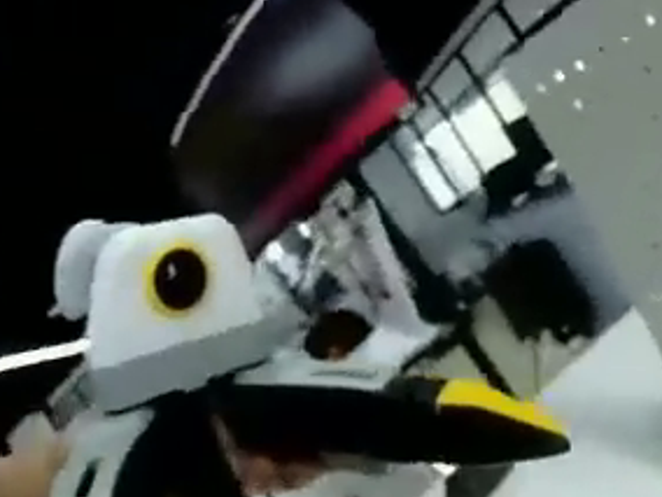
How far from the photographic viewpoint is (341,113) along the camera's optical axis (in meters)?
0.747

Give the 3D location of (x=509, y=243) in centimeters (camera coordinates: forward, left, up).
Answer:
(276.9, -103.5, 4.1)

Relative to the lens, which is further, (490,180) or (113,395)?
(490,180)

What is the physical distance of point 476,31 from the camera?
4.638 m

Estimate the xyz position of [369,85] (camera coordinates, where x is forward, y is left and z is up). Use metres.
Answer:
(0.697, -0.042, 0.238)

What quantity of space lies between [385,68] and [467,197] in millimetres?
4817

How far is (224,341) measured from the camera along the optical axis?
7.36 inches

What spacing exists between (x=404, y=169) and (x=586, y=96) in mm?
5700

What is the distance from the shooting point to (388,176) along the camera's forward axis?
589.6cm

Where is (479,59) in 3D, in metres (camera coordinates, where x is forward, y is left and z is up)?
(4.824, -1.397, 2.048)

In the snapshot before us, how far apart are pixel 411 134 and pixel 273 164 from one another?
5.319 metres

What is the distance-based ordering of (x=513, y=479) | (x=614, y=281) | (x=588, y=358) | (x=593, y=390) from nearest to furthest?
(x=513, y=479), (x=593, y=390), (x=588, y=358), (x=614, y=281)

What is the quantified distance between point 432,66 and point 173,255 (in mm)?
5734

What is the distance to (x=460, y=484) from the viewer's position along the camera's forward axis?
0.491 m

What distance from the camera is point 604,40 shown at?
277mm

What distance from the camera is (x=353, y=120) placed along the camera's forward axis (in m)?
0.739

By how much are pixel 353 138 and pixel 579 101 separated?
0.451 metres

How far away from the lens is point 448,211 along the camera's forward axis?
5335mm

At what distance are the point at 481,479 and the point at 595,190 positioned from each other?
1.097 ft

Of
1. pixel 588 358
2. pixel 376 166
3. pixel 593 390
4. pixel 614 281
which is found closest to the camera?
pixel 593 390

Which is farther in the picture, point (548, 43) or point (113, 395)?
point (548, 43)

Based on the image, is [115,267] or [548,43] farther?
[548,43]

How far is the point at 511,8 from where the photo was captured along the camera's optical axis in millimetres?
4053
